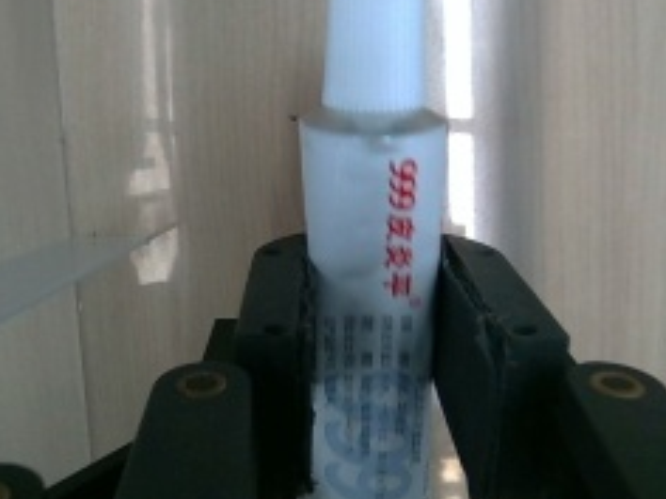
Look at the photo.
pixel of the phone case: No phone case in this image.
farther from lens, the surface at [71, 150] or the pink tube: Pink tube not found.
